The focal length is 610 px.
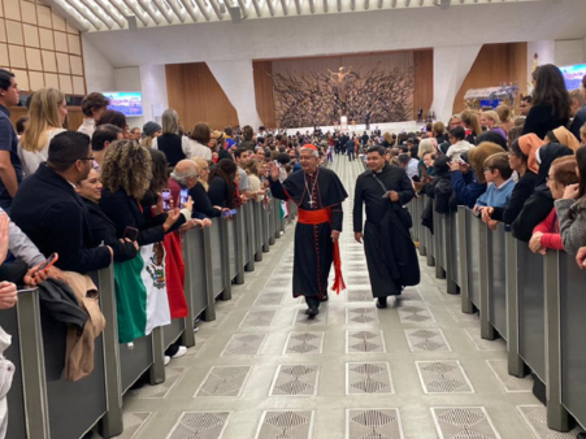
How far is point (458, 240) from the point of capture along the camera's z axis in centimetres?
549

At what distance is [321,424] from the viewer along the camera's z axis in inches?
131

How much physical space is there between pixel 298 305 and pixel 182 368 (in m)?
1.87

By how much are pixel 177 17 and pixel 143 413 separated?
2262 cm

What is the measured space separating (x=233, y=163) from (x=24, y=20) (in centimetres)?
1868

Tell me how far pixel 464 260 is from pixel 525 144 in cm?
167

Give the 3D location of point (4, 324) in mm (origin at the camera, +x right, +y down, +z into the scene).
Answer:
(-1103, 400, 2357)

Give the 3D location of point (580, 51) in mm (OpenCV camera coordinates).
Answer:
(11547, -6766, 24262)

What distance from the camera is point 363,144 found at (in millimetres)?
27685

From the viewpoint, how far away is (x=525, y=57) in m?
29.2

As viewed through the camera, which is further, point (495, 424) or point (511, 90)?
point (511, 90)

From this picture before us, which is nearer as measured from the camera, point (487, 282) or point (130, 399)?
point (130, 399)

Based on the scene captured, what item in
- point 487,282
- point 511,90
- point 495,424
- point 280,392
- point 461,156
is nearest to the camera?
point 495,424

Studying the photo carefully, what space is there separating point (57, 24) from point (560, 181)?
24.1m

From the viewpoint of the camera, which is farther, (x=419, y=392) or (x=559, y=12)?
(x=559, y=12)

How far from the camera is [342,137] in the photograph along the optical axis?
30.2 metres

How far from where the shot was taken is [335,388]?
3804 millimetres

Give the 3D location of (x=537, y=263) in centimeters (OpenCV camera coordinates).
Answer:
(134, 24, 330)

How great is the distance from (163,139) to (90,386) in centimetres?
370

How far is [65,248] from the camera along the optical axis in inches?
109

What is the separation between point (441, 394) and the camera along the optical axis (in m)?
3.65

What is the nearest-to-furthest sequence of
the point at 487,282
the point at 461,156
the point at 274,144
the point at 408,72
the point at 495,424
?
the point at 495,424, the point at 487,282, the point at 461,156, the point at 274,144, the point at 408,72

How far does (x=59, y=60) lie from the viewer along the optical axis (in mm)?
23504
